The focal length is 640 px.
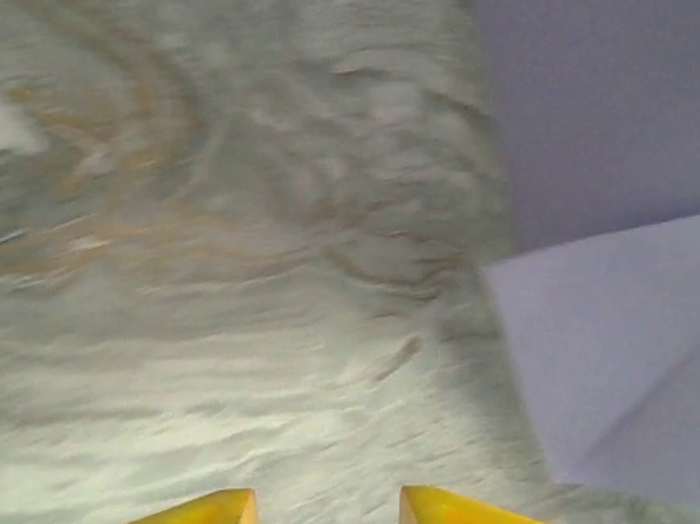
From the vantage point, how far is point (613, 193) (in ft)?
0.729

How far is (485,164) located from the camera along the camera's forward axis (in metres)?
0.258

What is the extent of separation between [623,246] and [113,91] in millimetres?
158

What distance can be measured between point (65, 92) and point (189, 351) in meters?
0.079

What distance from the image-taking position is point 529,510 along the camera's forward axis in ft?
0.888

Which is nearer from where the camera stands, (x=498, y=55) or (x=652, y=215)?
(x=652, y=215)

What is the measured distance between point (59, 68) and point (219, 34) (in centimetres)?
4.9

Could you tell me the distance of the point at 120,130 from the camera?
0.573 feet

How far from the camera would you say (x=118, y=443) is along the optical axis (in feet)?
0.566

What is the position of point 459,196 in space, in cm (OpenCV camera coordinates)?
(4.2, -2.5, 24.9)

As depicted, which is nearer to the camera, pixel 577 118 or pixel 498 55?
pixel 577 118

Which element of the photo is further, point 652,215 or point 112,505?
point 652,215

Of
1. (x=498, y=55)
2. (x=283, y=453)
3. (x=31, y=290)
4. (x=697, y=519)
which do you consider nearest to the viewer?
(x=31, y=290)

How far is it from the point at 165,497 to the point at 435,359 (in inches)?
4.33

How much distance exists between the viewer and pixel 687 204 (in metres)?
0.203

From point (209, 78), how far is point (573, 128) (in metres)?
0.129

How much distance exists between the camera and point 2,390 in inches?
6.14

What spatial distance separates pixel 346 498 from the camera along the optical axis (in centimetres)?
21.7

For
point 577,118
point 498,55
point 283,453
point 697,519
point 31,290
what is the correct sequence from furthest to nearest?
point 697,519
point 498,55
point 577,118
point 283,453
point 31,290

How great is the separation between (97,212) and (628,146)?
0.169 meters

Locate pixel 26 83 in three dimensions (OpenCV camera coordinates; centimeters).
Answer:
(-8.4, -4.6, 16.1)

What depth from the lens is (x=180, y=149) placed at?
7.27 inches

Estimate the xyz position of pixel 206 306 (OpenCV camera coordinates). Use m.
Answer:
(-0.043, 0.013, 0.188)
